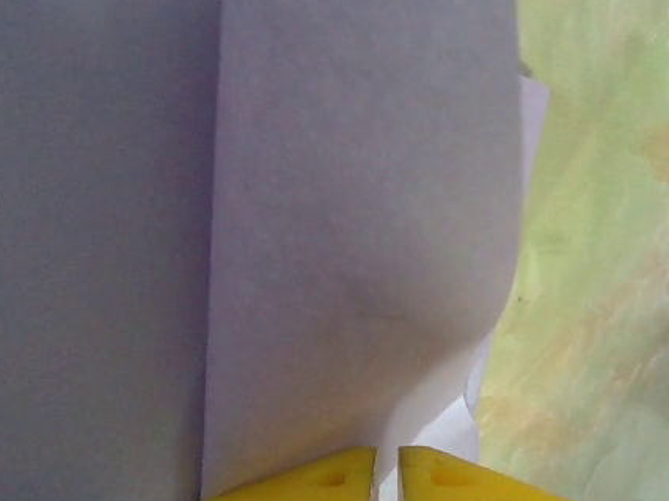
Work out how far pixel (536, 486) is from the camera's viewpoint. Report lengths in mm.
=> Around 155 mm.
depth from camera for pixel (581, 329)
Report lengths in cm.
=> Depth: 15.2 cm.
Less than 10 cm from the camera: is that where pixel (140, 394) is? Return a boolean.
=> true
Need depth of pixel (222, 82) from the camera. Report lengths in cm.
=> I'd estimate 6.2 cm.
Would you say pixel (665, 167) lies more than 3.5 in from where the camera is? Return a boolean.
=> true
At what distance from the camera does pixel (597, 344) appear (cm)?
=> 16.3 cm.
